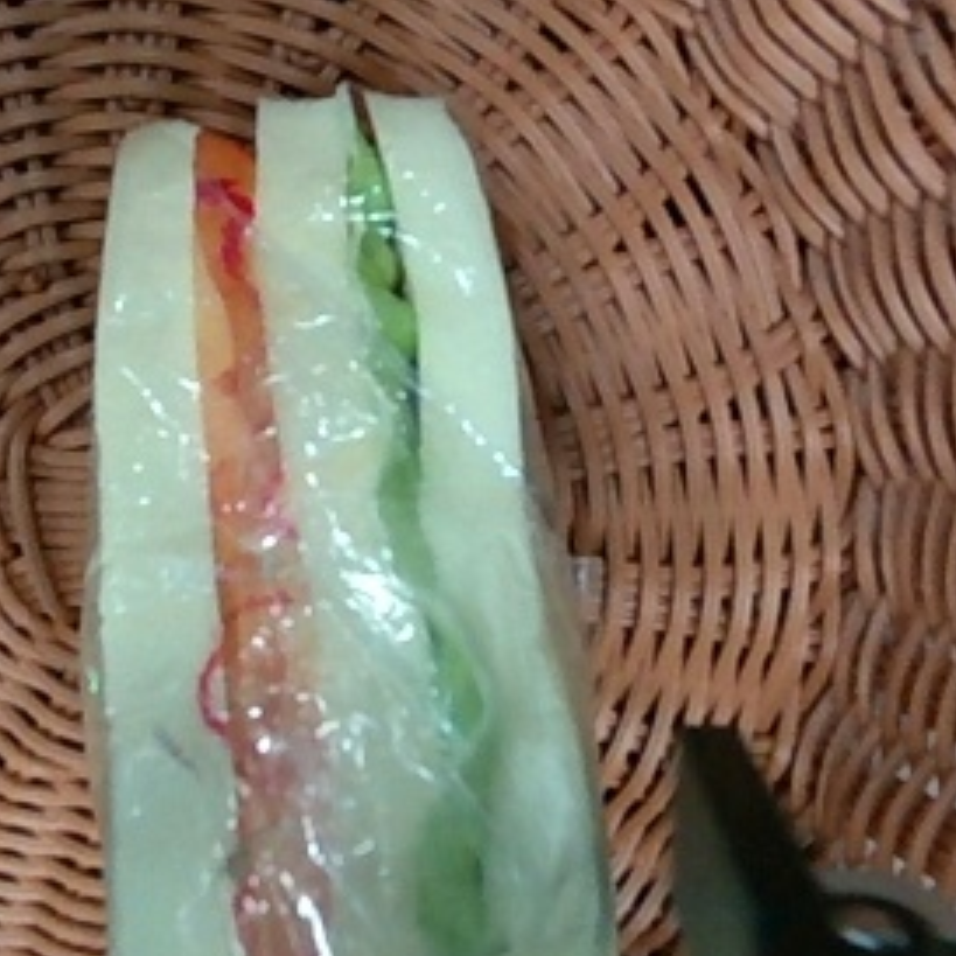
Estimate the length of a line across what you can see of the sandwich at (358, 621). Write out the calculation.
True size ≈ 5.5 cm
Endpoints: (90, 634), (569, 612)
Apparent size = √((569 − 90)² + (634 − 612)²) = 480 px
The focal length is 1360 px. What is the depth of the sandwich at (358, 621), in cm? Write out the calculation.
Distance from the camera = focal length × true size / apparent size = 1360 × 5.5 / 480 = 15.6 cm
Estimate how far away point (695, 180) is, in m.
0.210
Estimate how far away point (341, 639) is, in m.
0.150
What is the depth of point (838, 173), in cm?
19.3
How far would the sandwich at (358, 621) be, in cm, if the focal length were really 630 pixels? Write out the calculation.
Distance from the camera = focal length × true size / apparent size = 630 × 5.5 / 480 = 7.2 cm
